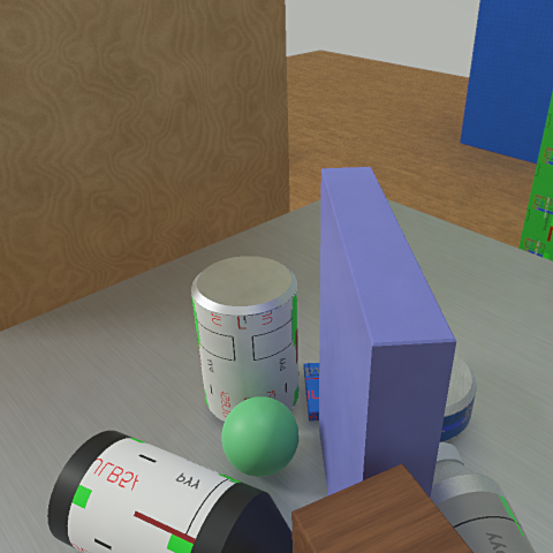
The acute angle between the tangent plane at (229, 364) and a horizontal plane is 90 deg.
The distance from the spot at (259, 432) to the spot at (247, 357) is 5 centimeters.
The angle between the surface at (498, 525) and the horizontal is 13 deg.
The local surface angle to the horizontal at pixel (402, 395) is 90 deg.
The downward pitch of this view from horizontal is 32 deg.
